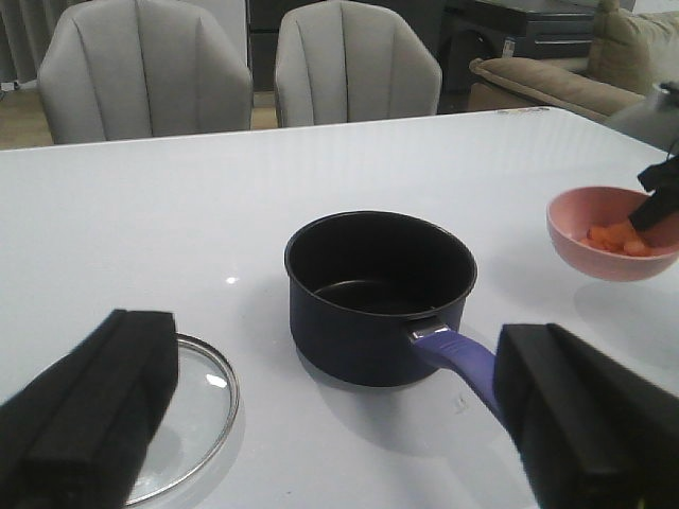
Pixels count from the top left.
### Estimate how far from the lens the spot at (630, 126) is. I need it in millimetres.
1035 millimetres

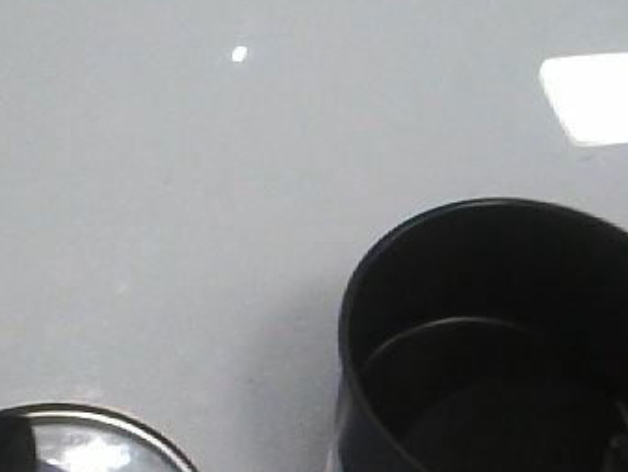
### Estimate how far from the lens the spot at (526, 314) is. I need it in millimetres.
476 millimetres

